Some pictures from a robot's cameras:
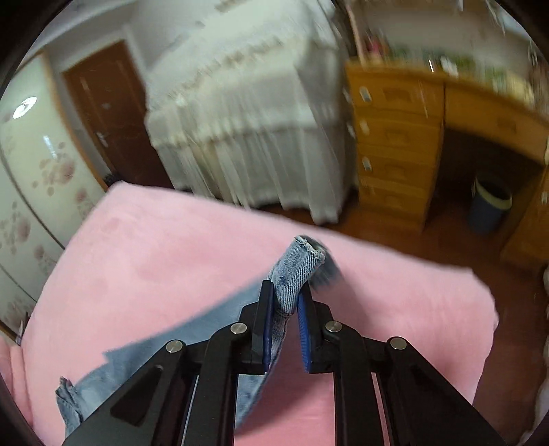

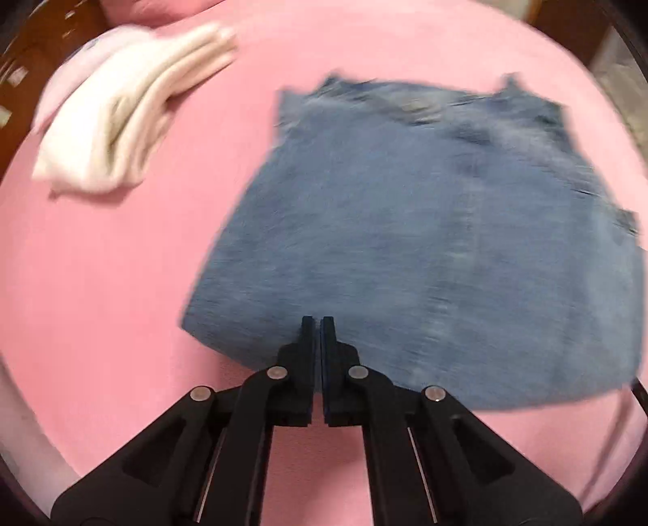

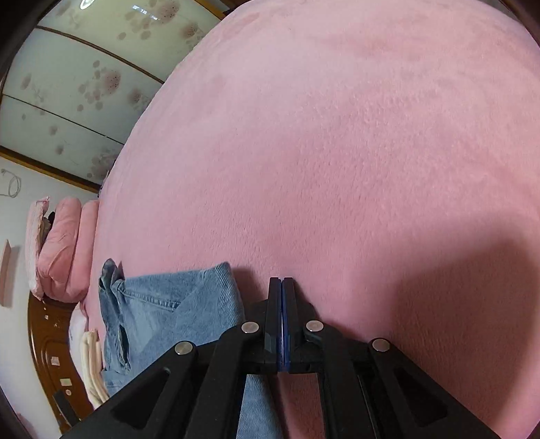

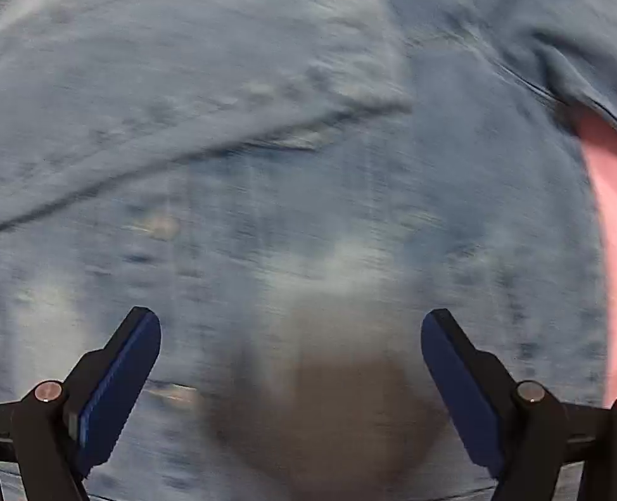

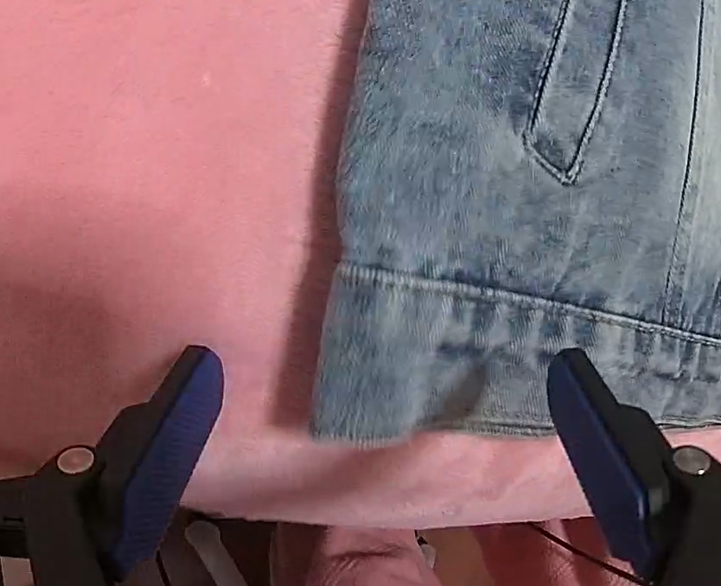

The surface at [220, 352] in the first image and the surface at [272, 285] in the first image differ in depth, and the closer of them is the surface at [220, 352] in the first image.
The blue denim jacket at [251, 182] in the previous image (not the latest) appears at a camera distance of 24.6 centimetres.
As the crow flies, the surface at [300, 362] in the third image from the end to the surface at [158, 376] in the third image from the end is 4.8 centimetres.
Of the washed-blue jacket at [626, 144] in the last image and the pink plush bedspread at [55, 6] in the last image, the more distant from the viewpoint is the washed-blue jacket.
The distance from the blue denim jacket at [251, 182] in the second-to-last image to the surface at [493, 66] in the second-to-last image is 19.2 centimetres.
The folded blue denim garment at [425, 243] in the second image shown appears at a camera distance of 15.0 centimetres.
